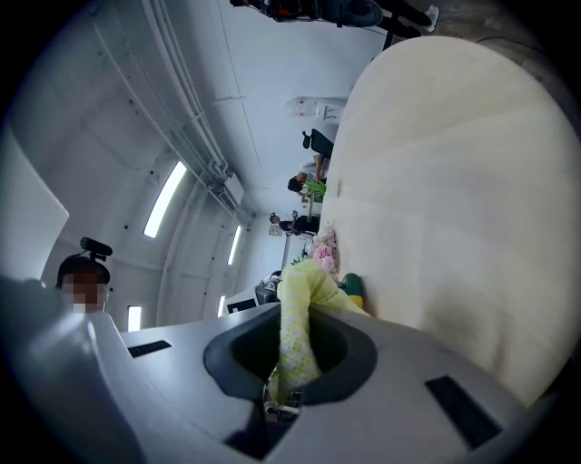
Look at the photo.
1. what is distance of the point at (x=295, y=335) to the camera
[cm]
Roughly 7 cm.
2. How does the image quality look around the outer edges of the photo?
Dark and distorted, like a fisheye
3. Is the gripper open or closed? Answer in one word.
Closed
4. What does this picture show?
A sideways fisheye view from a gripper holding a yellow-green cloth beside a pale tabletop, with people and ceiling lights in a white room behind.
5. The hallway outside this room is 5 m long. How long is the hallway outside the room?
5 m
